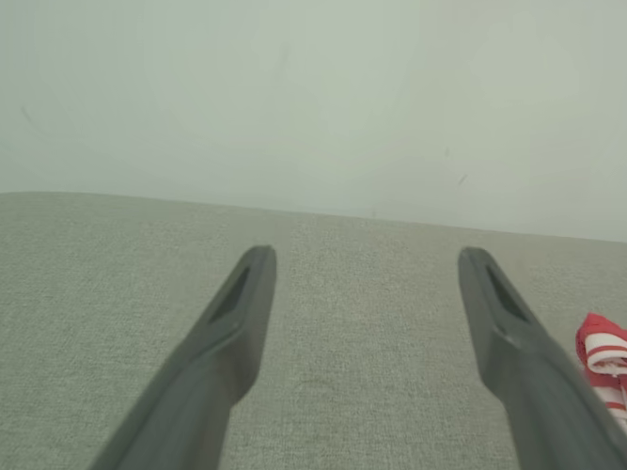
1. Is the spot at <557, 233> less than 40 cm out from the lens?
nope
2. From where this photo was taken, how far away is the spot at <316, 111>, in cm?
approx. 60.6 cm
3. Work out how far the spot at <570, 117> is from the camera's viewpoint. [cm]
approx. 61.0 cm
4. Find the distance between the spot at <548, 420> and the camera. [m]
approx. 0.064 m
